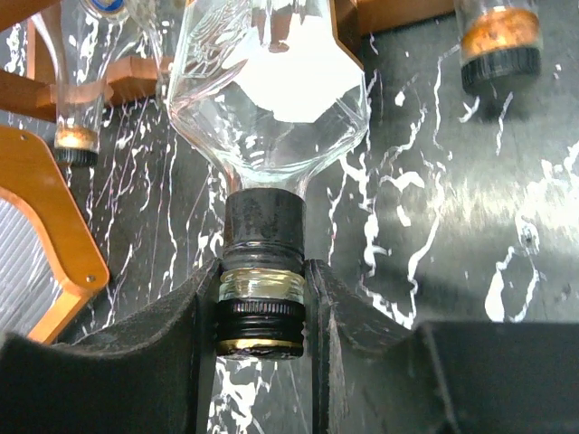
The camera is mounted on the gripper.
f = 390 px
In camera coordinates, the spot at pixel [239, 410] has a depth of 271 mm.
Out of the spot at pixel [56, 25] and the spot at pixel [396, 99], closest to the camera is the spot at pixel [396, 99].
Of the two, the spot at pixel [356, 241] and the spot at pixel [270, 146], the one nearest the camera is the spot at pixel [270, 146].
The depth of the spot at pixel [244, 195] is 137 mm.
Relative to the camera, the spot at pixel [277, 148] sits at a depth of 142 mm.
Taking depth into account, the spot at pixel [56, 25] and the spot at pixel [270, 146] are 234 mm apart.
